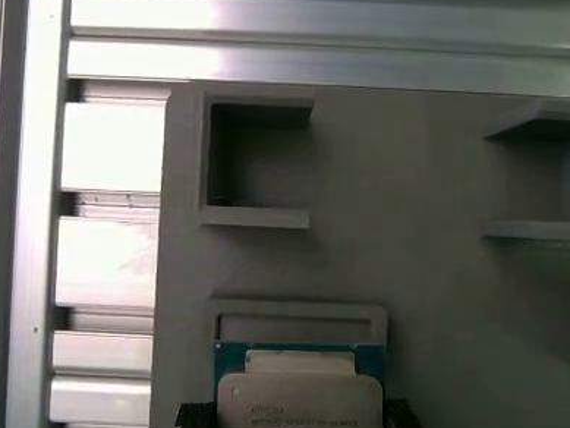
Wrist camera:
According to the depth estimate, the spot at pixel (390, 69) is 20.4 centimetres from the camera.
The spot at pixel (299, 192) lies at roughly 19.6 centimetres from the camera.
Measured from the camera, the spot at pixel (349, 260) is 19.7 centimetres away.
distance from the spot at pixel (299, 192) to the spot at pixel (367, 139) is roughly 2.9 centimetres
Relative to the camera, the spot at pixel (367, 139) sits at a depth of 19.7 centimetres.
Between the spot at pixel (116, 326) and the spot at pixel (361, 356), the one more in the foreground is the spot at pixel (361, 356).
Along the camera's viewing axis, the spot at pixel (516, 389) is 19.9 centimetres out.
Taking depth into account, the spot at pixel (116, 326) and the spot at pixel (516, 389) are 13.8 centimetres apart.
